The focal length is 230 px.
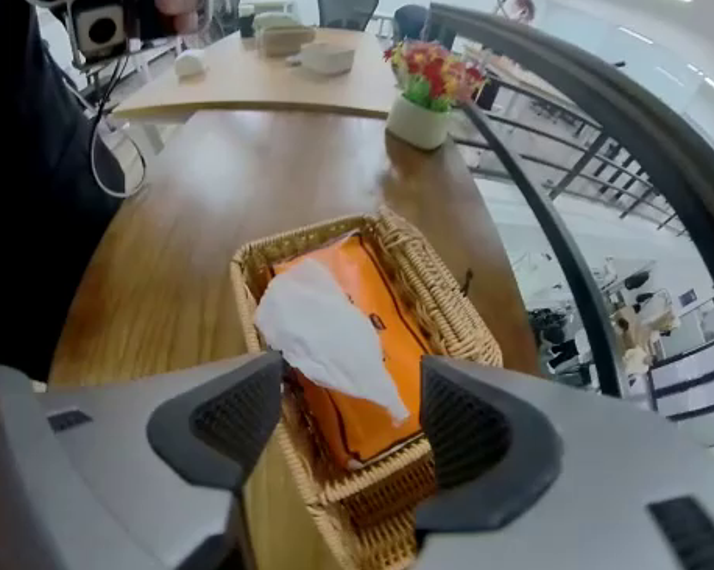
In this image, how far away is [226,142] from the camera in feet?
1.168

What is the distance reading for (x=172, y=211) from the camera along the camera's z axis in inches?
10.93

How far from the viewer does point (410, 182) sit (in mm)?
370

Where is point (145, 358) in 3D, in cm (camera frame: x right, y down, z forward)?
(-22.3, 8.8, 20.1)

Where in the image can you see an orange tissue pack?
(385, 310)

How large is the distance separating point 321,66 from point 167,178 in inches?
21.57

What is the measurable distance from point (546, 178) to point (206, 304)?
229.6 centimetres

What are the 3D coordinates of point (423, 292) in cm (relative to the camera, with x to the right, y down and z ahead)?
(5.1, 0.6, 17.9)

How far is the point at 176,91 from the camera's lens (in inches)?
16.15

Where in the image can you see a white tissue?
[328,334]

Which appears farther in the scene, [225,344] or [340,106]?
[340,106]

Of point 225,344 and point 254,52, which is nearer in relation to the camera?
point 225,344

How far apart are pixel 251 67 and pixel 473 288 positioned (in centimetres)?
85.4

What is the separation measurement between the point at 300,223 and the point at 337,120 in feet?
0.984

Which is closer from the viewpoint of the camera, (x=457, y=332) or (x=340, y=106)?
(x=457, y=332)

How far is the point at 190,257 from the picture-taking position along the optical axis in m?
0.255

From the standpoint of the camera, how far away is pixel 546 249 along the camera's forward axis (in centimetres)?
207.2

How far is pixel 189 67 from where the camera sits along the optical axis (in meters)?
0.430

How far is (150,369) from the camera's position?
198 mm
